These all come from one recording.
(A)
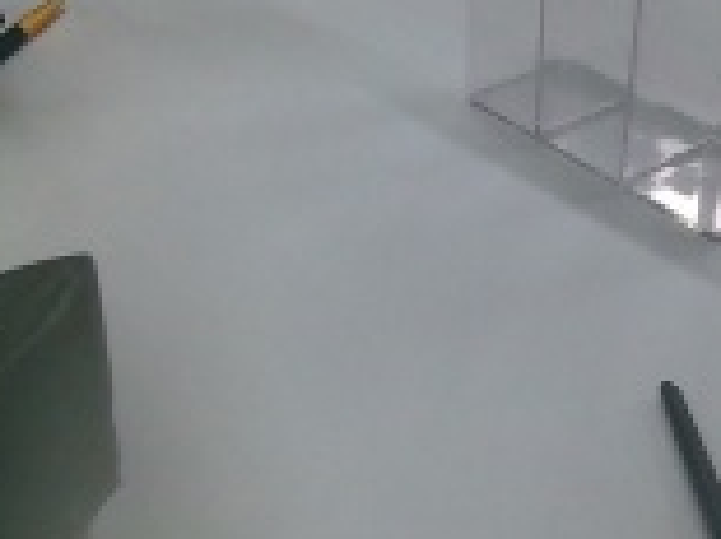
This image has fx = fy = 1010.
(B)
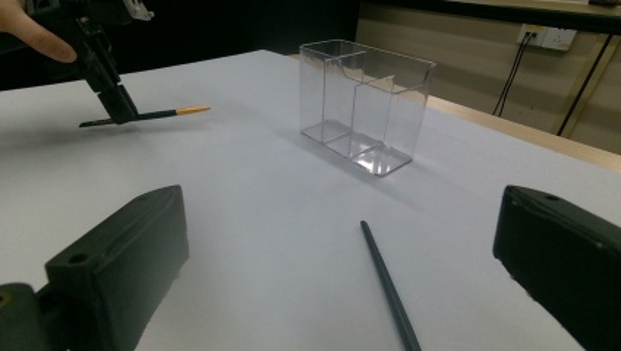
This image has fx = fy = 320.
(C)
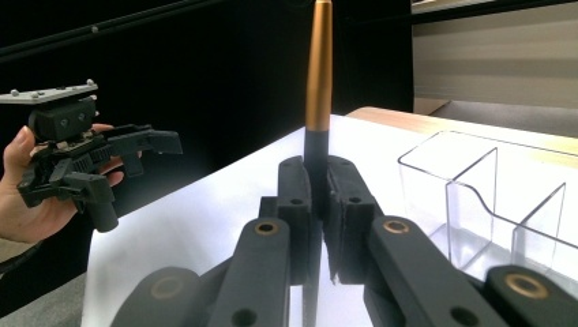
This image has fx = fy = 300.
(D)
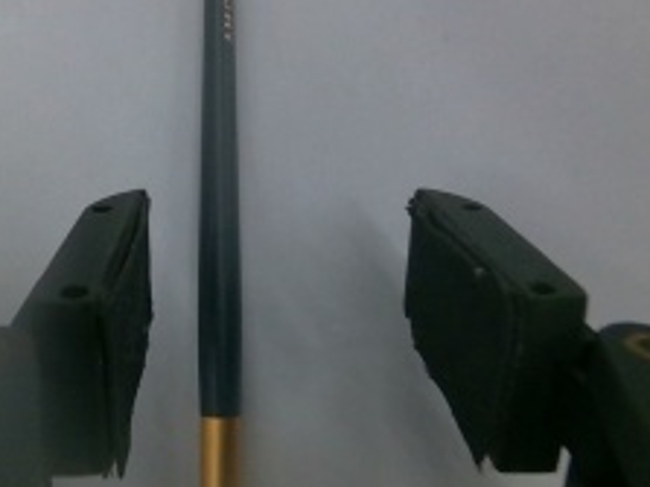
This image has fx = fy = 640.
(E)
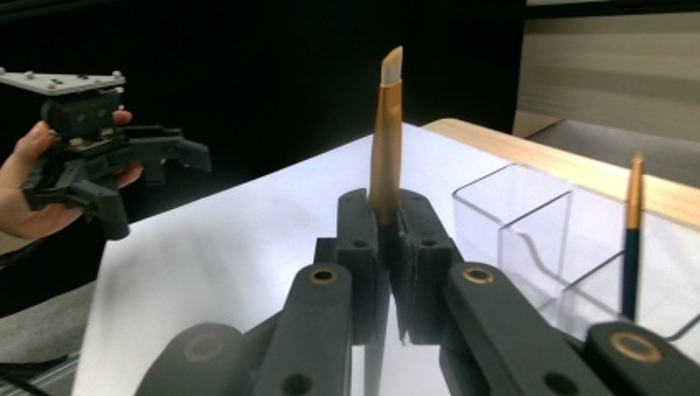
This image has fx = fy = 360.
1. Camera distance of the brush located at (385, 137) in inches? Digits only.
3.5
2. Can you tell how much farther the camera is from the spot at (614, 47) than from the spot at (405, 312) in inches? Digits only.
45.3
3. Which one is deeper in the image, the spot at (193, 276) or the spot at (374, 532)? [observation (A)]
spot at (193, 276)
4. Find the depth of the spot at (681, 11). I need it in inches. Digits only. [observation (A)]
10.8
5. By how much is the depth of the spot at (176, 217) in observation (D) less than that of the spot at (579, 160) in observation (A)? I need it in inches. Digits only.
8.5
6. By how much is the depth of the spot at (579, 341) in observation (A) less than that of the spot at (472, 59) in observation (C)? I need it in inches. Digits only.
43.1
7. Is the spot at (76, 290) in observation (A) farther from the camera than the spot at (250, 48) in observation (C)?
No.
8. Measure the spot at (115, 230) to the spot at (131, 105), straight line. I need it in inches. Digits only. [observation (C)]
21.2
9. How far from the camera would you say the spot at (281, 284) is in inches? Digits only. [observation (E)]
13.4
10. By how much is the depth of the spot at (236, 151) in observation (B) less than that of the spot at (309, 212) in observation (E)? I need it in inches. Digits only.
3.8
